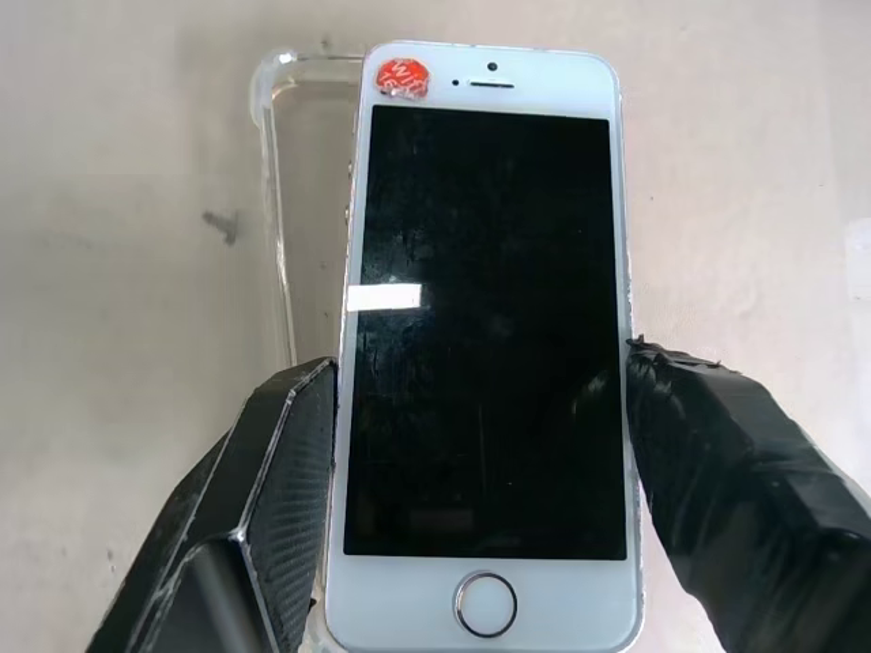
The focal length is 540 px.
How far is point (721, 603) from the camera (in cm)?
6.8
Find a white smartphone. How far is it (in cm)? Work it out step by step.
Position in the image: (485, 342)
Edges: (340, 346), (628, 346)
Span in the image = 628 − 340 = 288 px
Real span ≈ 5.4 cm
Depth = focal length × real span ÷ span in the image = 540 × 5.4 ÷ 288 = 10.1 cm
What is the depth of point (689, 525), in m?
0.07
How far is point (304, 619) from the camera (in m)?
0.08
